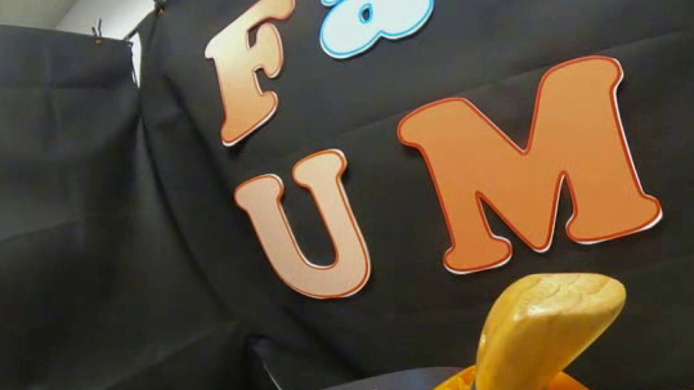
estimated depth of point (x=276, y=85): 33 inches.
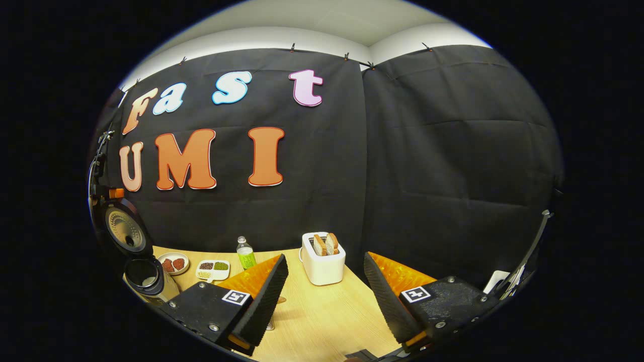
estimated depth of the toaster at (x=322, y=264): 18 inches.
